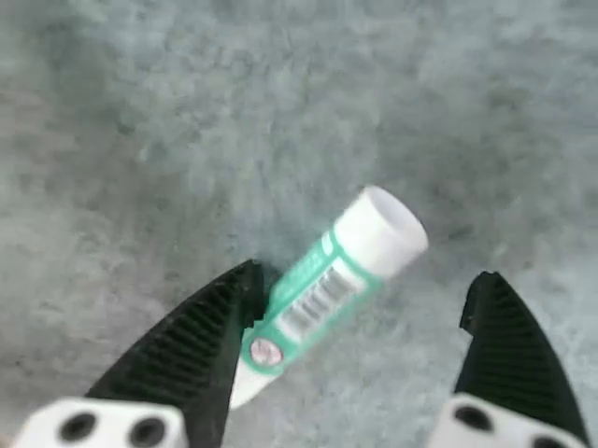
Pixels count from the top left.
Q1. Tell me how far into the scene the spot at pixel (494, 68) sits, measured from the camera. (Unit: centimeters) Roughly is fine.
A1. 9 cm

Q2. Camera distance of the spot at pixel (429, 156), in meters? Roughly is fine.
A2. 0.10 m

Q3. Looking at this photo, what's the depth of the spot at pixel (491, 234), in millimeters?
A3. 114 mm

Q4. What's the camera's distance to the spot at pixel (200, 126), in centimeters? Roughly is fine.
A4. 10 cm

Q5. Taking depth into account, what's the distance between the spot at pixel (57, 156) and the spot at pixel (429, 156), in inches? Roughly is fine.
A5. 4 in

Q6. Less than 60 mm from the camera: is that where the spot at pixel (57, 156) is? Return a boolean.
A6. false

